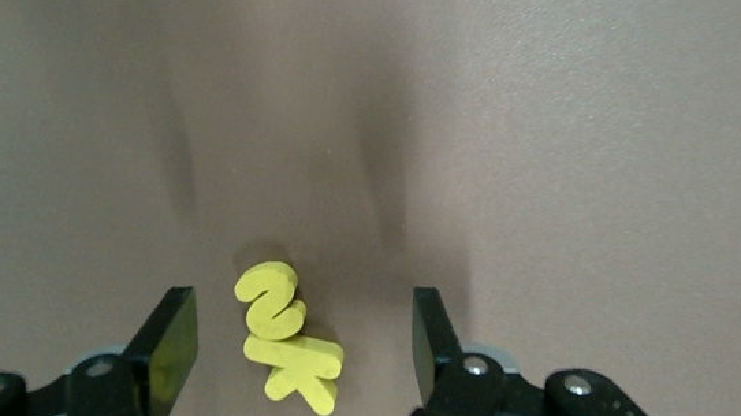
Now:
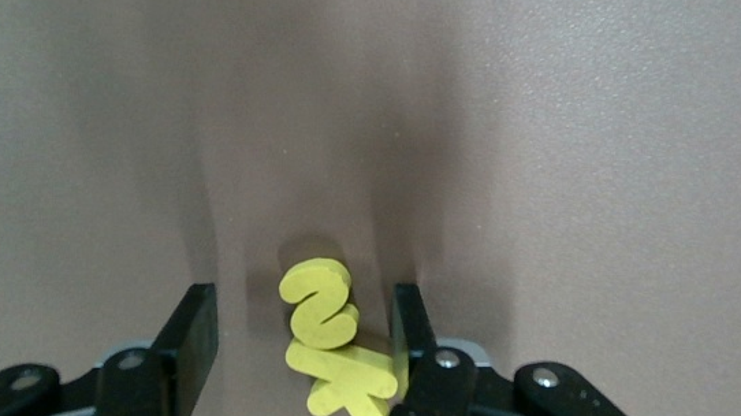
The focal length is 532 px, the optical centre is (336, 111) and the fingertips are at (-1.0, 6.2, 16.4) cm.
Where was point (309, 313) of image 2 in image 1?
[261, 310]
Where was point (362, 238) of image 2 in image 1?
[306, 242]
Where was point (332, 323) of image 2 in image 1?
[282, 317]
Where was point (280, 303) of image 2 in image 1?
[236, 302]
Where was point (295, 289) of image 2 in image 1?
[249, 289]
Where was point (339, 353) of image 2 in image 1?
[290, 343]
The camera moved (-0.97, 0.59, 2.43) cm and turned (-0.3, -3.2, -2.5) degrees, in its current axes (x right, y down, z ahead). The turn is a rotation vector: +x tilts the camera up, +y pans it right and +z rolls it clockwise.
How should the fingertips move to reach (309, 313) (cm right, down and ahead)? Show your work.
In image 1: (261, 310)
Lens distortion: small
With the camera's turn undone = (261, 310) rotated by (0.3, 3.2, 2.5) degrees = (283, 303)
Disparity in x = 283 - 309 = -26 px
Pixels from centre = 283 - 336 = -53 px
Depth = (focal length × move right - pixels from centre × move ahead) / disparity = (532 × (-0.97) - (-53) × 2.43) / (-26) = (-516.04 - (-128.79)) / (-26) = -387.25 / (-26) = 14.9 cm
Right of the camera = (x - centre x) × depth / focal length = (309 - 336) × 14.9 / 532 = -0.8 cm
Down from the camera = (y - centre y) × depth / focal length = (313 - 111) × 14.9 / 532 = 5.7 cm
Offset = (right, down, depth) - fingertips = (-0.8, 5.7, 14.9) - (-1.0, 6.2, 16.4) = (0.2, -0.5, -1.5) cm
Would closing now pinch that exact spot? yes
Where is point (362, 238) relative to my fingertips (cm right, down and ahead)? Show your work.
In image 1: (306, 242)
Lens distortion: small
With the camera's turn undone = (306, 242) rotated by (0.3, 3.2, 2.5) degrees = (330, 238)
Disparity in x = 330 - 362 = -32 px
Pixels from centre = 330 - 336 = -6 px
Depth = (focal length × move right - pixels from centre × move ahead) / disparity = (532 × (-0.97) - (-6) × 2.43) / (-32) = (-516.04 - (-14.58)) / (-32) = -501.46 / (-32) = 15.7 cm
Right of the camera = (x - centre x) × depth / focal length = (362 - 336) × 15.7 / 532 = 0.8 cm
Down from the camera = (y - centre y) × depth / focal length = (238 - 111) × 15.7 / 532 = 3.7 cm
Offset = (right, down, depth) - fingertips = (0.8, 3.7, 15.7) - (-1.0, 6.2, 16.4) = (1.8, -2.5, -0.7) cm
Would closing now pinch that exact spot? no
